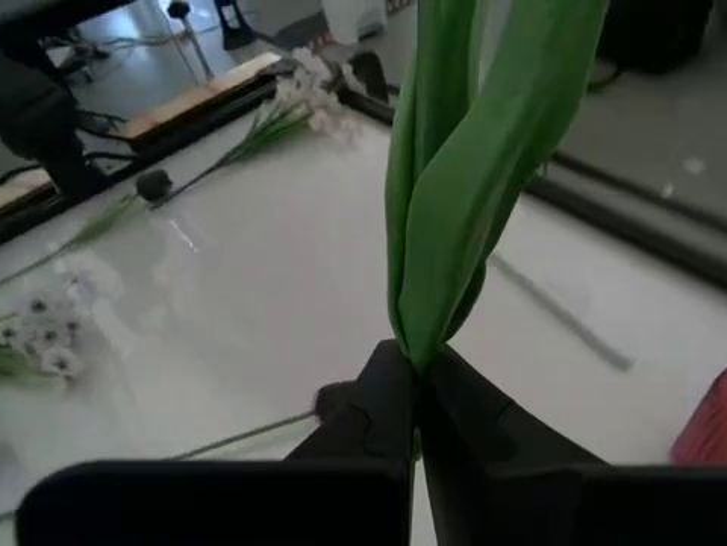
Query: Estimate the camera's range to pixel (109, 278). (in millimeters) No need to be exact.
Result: 553
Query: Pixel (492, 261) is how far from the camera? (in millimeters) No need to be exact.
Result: 461
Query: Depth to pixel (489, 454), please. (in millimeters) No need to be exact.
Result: 60
